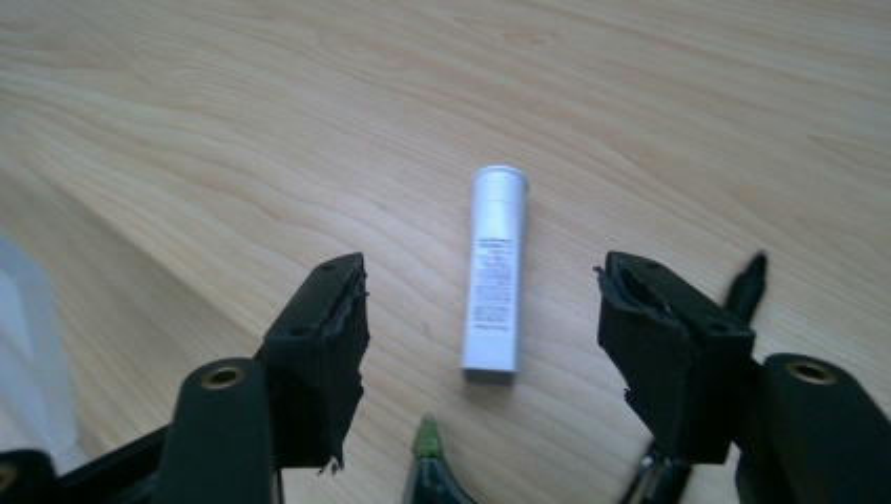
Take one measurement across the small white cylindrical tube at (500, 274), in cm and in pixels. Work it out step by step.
Real size ≈ 1.9 cm
Opposite edges: (469, 273), (520, 276)
Size in the image = √((520 − 469)² + (276 − 273)²) = 51 px
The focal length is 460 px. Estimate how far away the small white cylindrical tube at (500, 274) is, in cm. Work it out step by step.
Depth = focal length × real size ÷ size in the image = 460 × 1.9 ÷ 51 = 17.1 cm
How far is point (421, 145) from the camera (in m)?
0.245
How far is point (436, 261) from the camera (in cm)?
20.4
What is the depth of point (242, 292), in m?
0.202
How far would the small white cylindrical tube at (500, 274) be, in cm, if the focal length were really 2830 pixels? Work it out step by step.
Depth = focal length × real size ÷ size in the image = 2830 × 1.9 ÷ 51 = 105.4 cm
